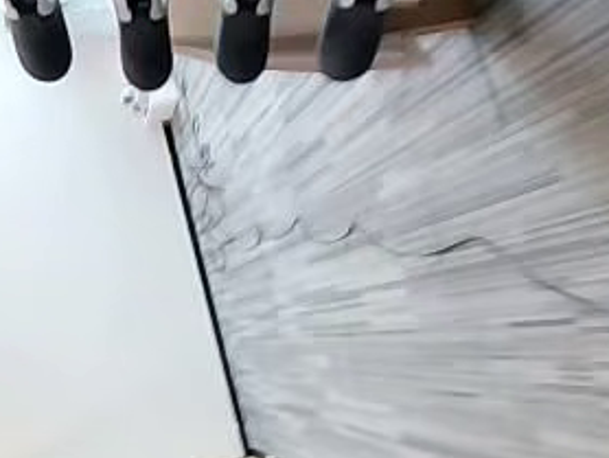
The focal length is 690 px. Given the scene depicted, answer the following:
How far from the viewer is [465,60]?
1101mm

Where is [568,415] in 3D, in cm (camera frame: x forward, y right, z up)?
(110.3, 35.7, -25.9)

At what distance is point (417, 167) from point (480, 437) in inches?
18.95

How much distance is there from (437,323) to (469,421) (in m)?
0.18

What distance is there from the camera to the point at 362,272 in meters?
1.59

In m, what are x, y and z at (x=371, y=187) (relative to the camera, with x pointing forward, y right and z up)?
(1.472, 0.131, 0.086)

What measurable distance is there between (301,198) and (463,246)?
2.144 feet

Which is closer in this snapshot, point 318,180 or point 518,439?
point 518,439

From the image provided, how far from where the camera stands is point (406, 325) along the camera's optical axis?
4.850ft

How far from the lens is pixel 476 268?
121.0cm

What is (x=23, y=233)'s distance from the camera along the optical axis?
2618mm

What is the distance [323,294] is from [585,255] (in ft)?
2.96

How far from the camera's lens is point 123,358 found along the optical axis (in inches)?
108.64

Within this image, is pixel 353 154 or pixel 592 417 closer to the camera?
pixel 592 417

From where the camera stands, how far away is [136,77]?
0.17 meters

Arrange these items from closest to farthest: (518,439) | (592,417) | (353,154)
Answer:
(592,417) → (518,439) → (353,154)

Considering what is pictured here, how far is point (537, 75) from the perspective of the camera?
981mm

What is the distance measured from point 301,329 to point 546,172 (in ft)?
3.71

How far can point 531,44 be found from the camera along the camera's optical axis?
3.211ft

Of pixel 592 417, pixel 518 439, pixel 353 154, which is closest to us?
pixel 592 417

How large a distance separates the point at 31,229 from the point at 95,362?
0.60 metres

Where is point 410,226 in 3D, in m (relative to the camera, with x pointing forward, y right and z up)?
(1.366, 0.190, 0.006)

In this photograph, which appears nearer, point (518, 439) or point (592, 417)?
point (592, 417)
